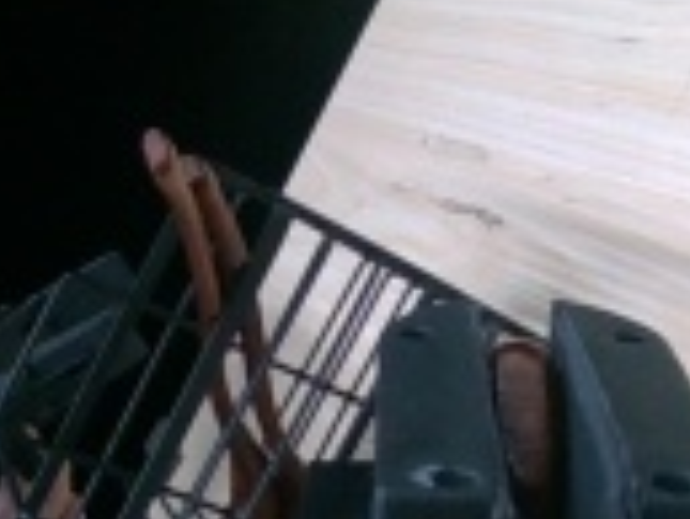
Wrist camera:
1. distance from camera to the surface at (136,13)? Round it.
1.14 m
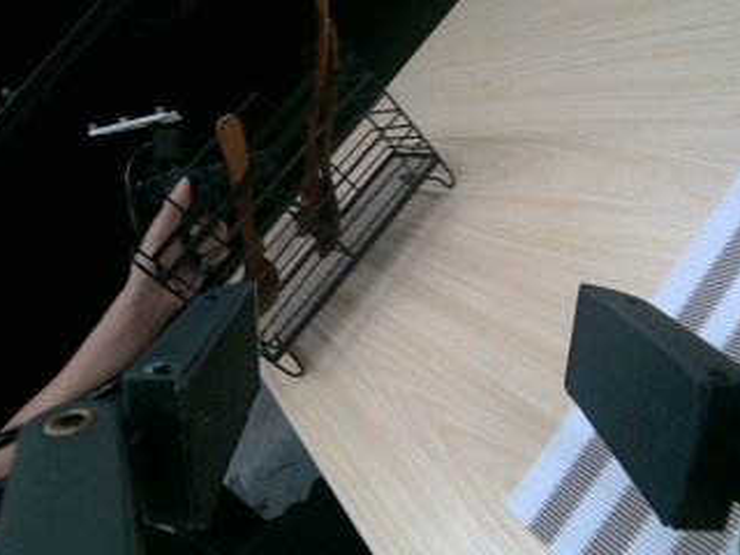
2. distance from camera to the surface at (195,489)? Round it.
0.07 m
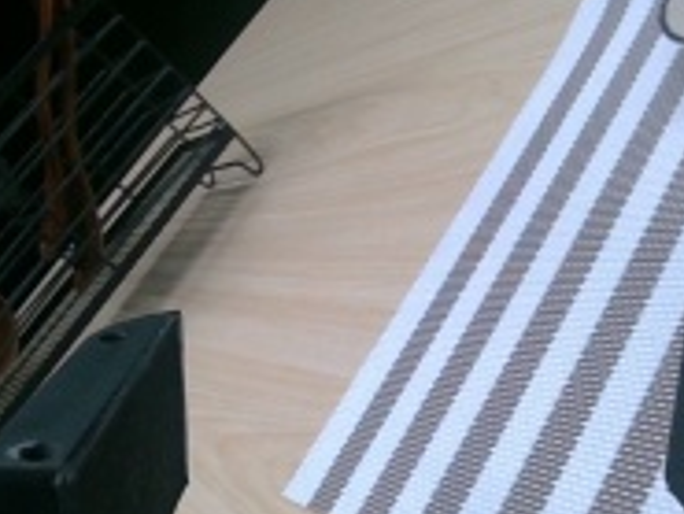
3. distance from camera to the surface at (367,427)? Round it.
0.24 m
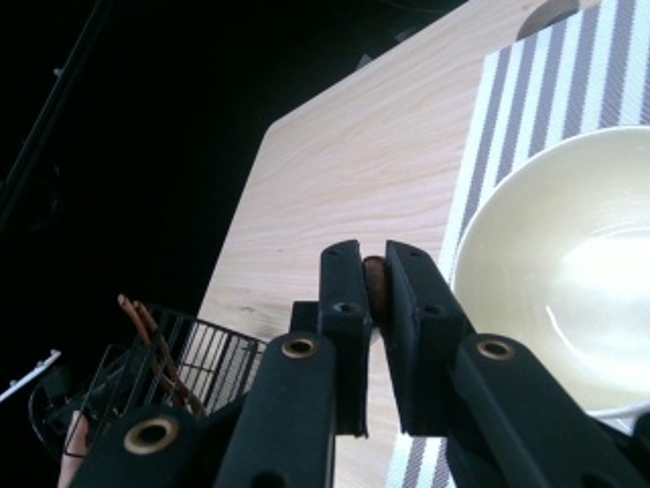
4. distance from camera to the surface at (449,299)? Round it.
0.08 m
